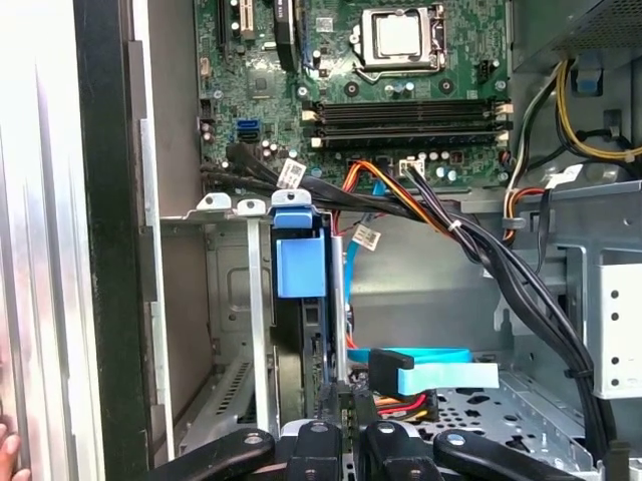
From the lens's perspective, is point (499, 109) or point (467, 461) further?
point (499, 109)

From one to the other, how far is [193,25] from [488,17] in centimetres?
23.5

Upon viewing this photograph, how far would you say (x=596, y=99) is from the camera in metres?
0.33

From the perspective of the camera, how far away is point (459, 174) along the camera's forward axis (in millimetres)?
319

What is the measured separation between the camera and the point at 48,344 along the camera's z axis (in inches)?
13.20

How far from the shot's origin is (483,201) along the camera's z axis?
32.7 centimetres

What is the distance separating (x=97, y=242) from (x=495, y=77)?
0.31 meters

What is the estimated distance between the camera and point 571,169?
24.7 cm

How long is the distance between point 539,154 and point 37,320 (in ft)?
1.46

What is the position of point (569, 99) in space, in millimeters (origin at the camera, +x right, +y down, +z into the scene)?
(207, -121, 327)

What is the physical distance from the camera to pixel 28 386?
33.7cm

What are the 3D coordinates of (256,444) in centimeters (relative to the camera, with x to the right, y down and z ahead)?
(-1.7, 5.3, 10.4)

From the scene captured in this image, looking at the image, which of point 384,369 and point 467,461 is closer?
point 467,461

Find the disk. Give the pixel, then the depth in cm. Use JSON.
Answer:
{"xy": [298, 257], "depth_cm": 17.7}

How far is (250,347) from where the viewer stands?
333 mm

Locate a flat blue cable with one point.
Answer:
[442,377]

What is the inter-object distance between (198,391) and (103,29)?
0.22 meters

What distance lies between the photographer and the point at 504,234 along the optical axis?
0.30 metres

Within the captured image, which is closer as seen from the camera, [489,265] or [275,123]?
[489,265]
